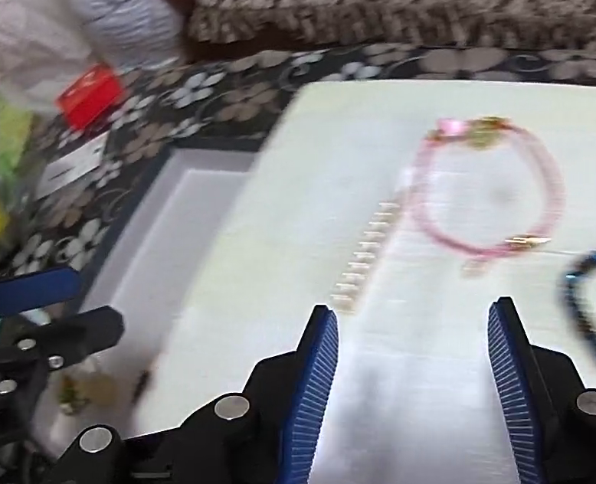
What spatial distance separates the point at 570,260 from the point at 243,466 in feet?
0.50

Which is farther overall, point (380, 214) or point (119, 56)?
point (119, 56)

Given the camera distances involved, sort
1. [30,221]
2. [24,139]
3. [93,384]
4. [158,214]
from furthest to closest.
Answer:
[30,221] > [24,139] > [158,214] > [93,384]

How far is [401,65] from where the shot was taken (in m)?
0.44

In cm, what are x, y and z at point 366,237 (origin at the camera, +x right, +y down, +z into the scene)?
(3.1, -0.2, 21.4)

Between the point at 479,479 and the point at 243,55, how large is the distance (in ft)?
3.44

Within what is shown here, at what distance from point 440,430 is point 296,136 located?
187 mm

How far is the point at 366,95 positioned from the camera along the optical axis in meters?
0.28

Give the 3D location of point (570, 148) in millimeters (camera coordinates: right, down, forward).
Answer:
(129, -45, 196)

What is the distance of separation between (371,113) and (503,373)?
0.649 feet

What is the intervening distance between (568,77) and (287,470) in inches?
16.19

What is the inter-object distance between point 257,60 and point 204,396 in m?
0.45

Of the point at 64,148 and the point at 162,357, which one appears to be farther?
the point at 64,148

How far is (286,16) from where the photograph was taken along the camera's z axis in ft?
2.92

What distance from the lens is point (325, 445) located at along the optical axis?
167 millimetres

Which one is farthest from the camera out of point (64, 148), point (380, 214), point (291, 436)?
point (64, 148)

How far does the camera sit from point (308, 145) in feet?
0.88

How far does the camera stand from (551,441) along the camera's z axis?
6.6 cm

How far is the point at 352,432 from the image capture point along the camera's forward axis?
16.6 cm

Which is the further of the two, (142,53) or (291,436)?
(142,53)

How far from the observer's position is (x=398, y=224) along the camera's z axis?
0.21 m

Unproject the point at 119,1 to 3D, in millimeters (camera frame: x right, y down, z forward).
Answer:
(-466, -552, 980)

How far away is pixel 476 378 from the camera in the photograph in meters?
0.16
